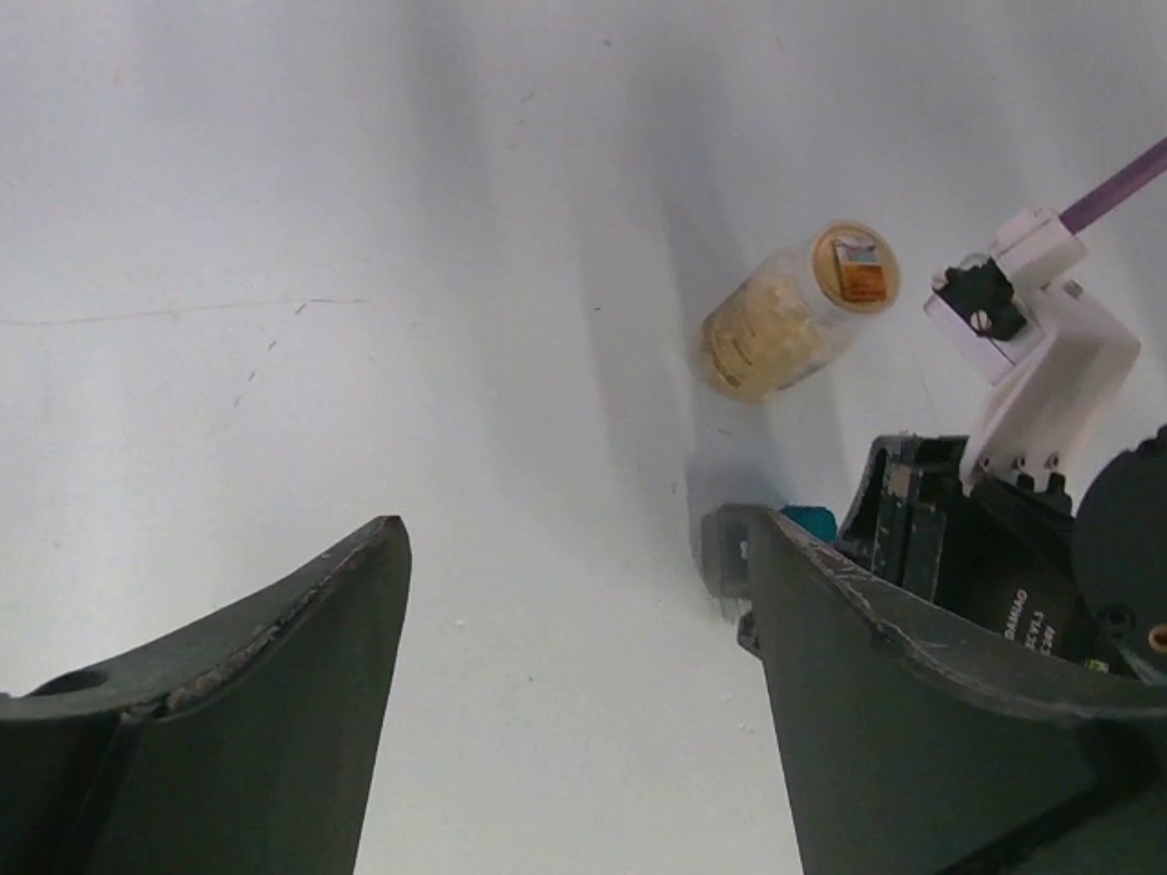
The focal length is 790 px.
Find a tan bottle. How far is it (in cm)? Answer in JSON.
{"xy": [817, 290], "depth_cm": 28.6}
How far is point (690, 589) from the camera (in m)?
0.34
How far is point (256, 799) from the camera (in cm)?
8.3
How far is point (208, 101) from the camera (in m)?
0.34
